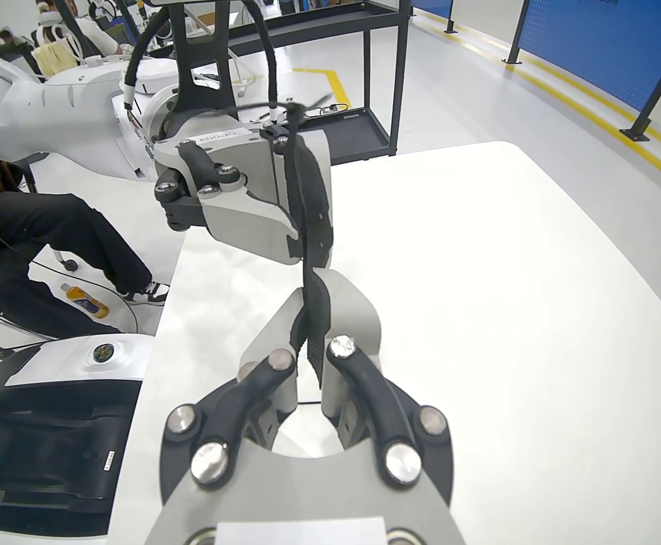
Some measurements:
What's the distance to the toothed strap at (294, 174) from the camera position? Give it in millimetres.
99
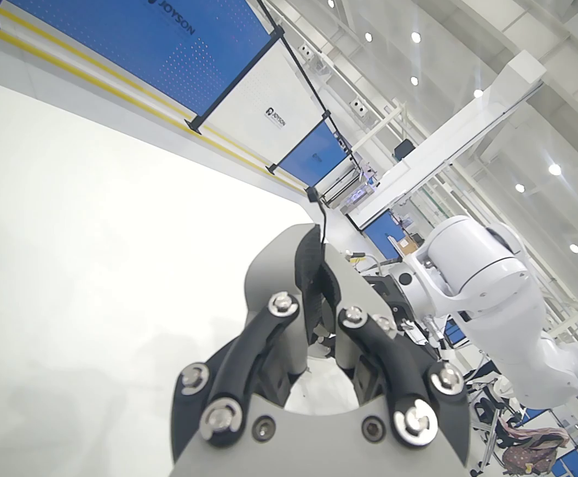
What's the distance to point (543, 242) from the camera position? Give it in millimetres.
4738
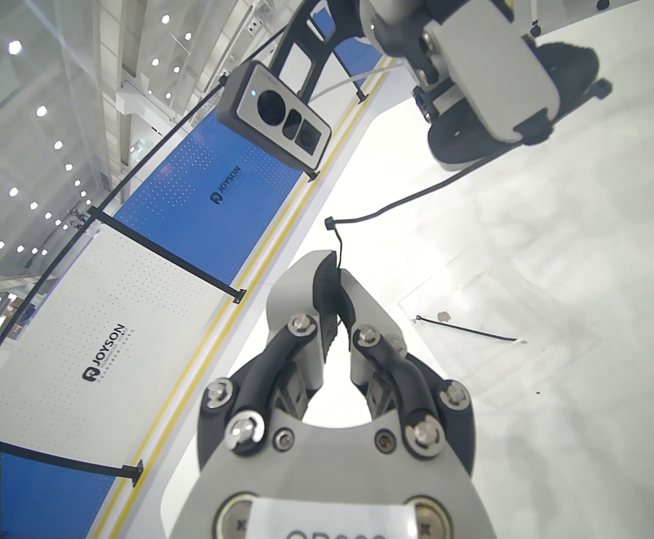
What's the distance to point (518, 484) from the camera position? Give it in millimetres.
148
